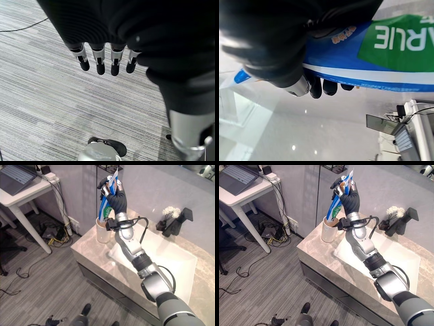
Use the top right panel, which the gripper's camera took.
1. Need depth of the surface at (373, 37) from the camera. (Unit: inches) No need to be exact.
About 3 in
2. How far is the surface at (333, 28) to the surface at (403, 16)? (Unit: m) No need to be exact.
About 0.05 m
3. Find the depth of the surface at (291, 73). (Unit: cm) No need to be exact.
About 8 cm
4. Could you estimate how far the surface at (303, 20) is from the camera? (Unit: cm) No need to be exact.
About 6 cm
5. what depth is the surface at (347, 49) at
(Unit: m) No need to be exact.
About 0.08 m
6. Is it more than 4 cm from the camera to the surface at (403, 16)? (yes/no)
Yes
